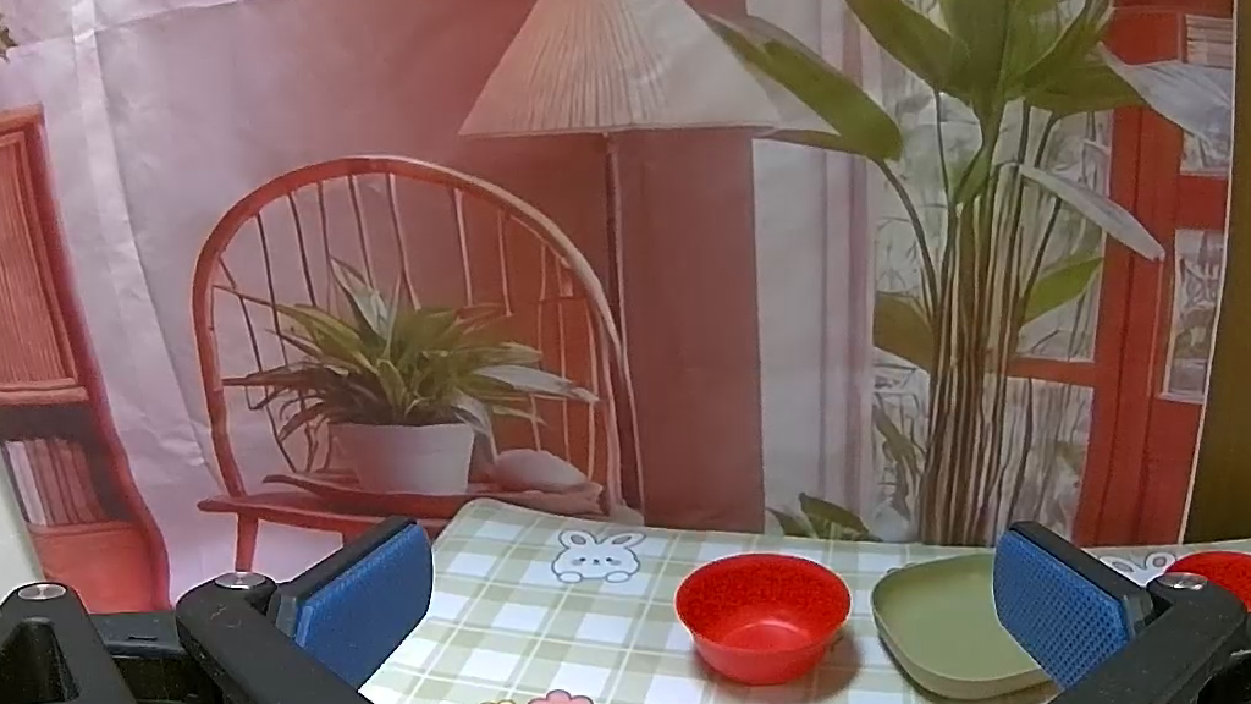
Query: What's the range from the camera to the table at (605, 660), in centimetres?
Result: 57.0 centimetres.
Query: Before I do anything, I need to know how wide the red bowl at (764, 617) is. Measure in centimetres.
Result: 11.0 centimetres.
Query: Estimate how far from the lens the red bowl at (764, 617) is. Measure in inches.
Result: 23.6 inches.
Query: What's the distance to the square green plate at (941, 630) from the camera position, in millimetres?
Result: 583 millimetres.
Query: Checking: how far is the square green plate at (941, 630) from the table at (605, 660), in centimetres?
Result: 22.7 centimetres.
